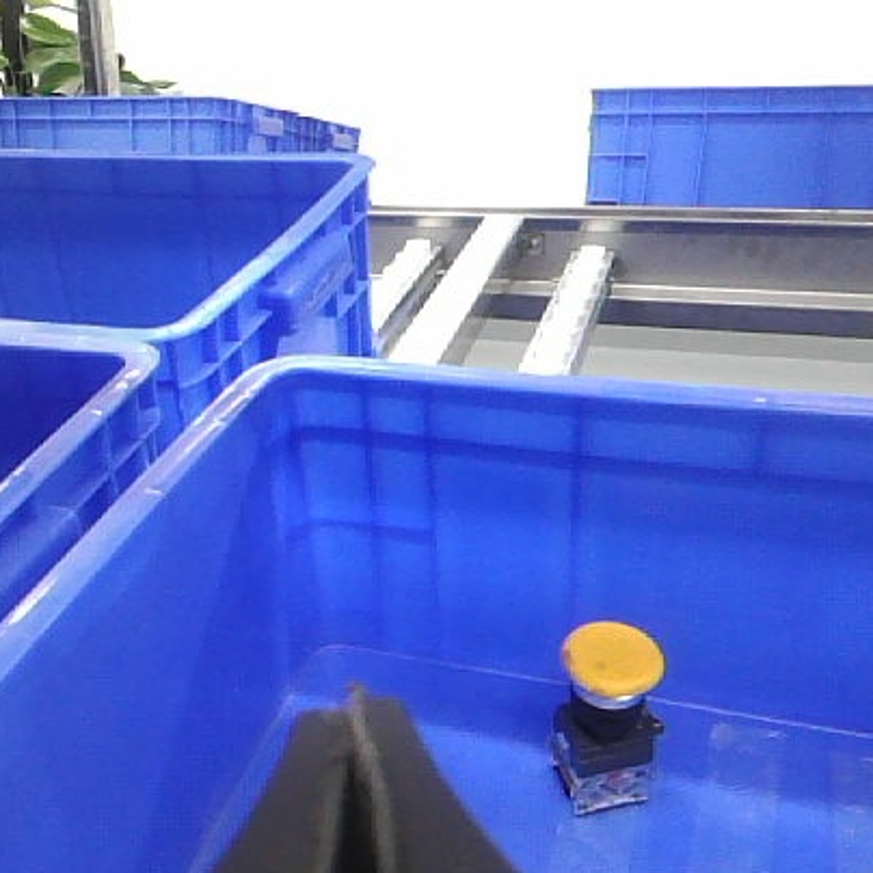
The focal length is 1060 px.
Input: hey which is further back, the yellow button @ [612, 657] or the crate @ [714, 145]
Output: Between the yellow button @ [612, 657] and the crate @ [714, 145], the more distant from the lens is the crate.
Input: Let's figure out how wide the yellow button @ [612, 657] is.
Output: The span of the yellow button @ [612, 657] from edge to edge is 37 mm.
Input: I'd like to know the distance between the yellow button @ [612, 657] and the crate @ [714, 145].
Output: The yellow button @ [612, 657] and the crate @ [714, 145] are 920 mm apart.
